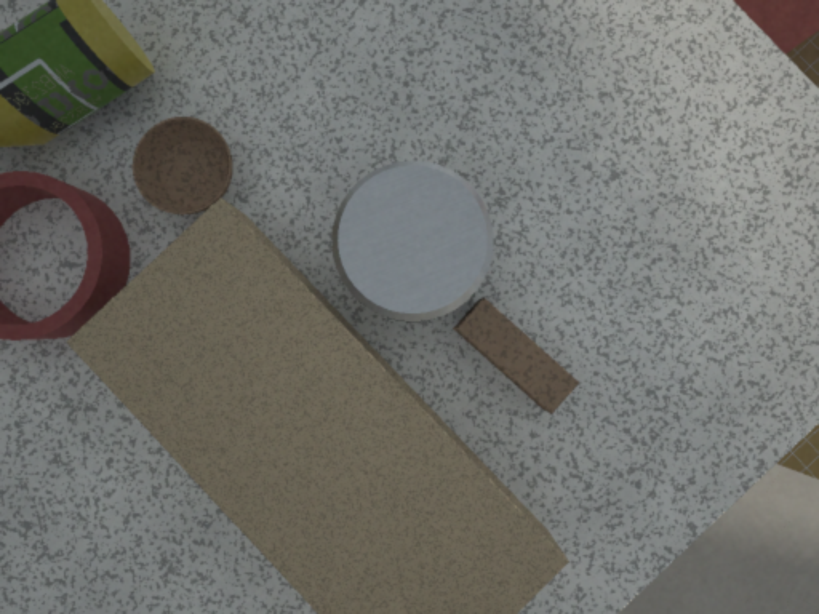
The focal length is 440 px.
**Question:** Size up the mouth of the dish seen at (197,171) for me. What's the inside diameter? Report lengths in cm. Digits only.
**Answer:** 5.3

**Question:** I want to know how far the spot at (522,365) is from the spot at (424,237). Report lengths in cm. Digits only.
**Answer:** 8.7

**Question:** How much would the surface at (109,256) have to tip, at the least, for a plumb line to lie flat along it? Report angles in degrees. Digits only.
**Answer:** 1

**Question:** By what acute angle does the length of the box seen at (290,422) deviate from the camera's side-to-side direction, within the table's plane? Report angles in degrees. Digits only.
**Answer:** 46

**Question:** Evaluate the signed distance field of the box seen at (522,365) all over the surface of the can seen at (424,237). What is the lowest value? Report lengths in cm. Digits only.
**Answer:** 0.6

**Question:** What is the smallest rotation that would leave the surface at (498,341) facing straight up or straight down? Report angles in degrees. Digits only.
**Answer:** 0

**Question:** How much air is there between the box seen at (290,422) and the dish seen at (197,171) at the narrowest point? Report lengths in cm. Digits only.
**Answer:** 1.0

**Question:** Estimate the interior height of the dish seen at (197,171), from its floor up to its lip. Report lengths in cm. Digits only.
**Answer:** 1.4

